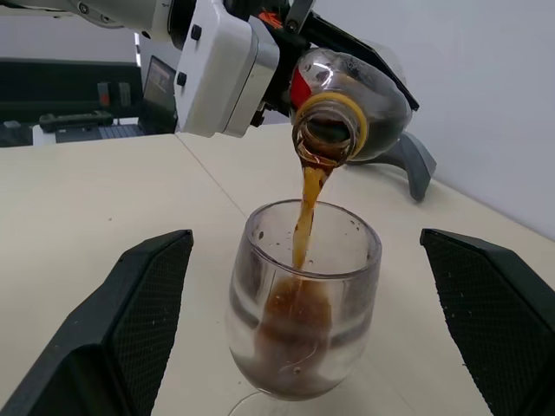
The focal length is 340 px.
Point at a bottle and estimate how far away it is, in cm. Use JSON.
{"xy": [355, 132], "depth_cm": 13.2}
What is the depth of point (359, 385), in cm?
27.2
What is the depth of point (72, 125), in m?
0.891
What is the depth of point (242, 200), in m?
0.503
